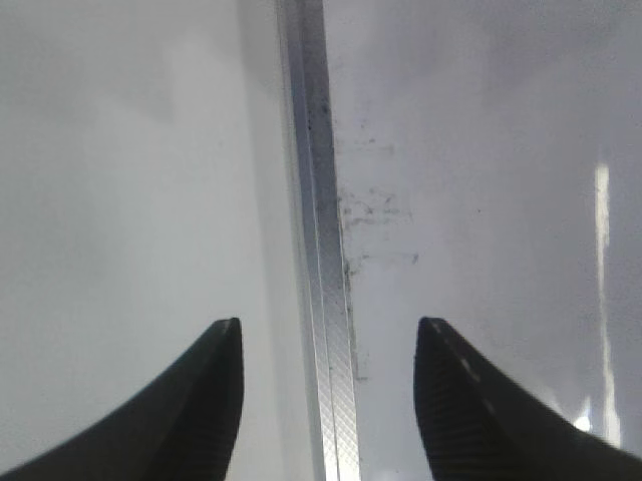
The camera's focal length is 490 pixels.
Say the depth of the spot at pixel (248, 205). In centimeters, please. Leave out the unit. 20.4
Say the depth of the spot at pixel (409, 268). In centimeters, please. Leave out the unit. 21.5
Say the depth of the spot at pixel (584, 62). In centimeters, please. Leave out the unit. 22.3
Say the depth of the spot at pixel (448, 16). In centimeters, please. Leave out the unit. 20.8
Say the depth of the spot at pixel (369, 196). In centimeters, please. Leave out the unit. 20.8
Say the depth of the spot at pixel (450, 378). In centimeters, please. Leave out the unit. 9.3
